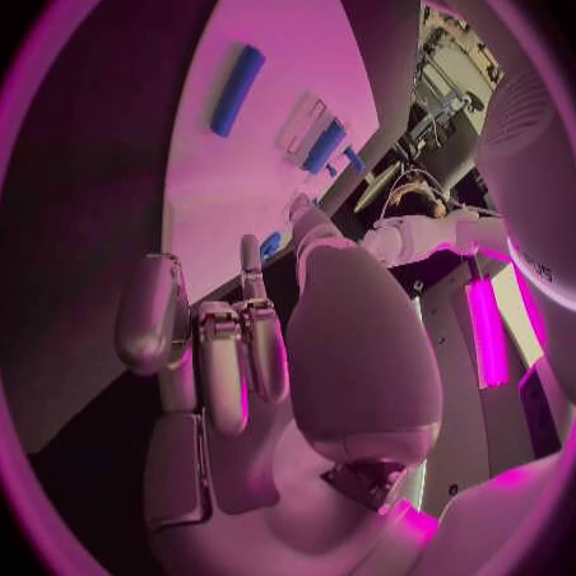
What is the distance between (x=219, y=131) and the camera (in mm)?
88

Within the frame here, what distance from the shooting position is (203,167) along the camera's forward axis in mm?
119

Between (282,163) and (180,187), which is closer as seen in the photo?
(180,187)

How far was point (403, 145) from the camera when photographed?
558mm

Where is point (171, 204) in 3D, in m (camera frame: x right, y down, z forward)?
(-0.100, -0.057, 0.121)

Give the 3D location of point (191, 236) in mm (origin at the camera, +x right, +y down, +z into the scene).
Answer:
(-108, -46, 171)

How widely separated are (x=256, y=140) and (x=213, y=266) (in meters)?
0.18

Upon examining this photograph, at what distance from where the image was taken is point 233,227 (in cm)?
22.8

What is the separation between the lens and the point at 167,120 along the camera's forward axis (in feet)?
0.23

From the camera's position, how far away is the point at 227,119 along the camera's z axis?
0.275 feet

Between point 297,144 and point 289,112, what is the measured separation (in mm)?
32

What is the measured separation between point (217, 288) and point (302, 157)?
0.966ft

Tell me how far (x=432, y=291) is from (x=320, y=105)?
3.07m

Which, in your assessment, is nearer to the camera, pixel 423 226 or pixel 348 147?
pixel 348 147

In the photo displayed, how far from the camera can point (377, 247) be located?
0.39 m

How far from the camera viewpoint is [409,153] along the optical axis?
0.56 metres

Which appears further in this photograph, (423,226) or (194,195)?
(423,226)

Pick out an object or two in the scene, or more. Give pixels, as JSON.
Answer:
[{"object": "blue bar", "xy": [237, 91]}, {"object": "white board", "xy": [309, 32]}]
